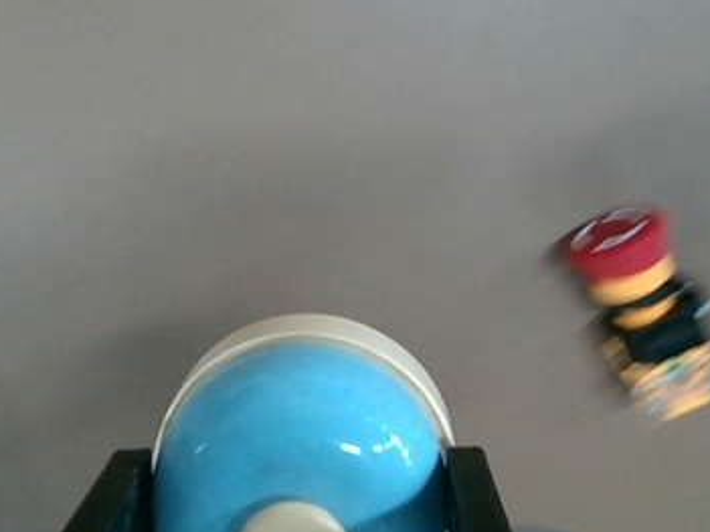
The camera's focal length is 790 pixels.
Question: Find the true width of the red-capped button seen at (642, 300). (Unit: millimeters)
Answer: Somewhere near 42 mm.

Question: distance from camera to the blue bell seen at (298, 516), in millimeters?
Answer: It's roughly 131 mm from the lens.

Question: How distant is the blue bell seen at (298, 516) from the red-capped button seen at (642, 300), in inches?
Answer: Estimated: 8.0 in.

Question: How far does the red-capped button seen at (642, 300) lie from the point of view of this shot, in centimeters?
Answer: Estimated at 29.5 cm.

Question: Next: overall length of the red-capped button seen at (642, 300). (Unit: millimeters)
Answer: 84 mm end to end.

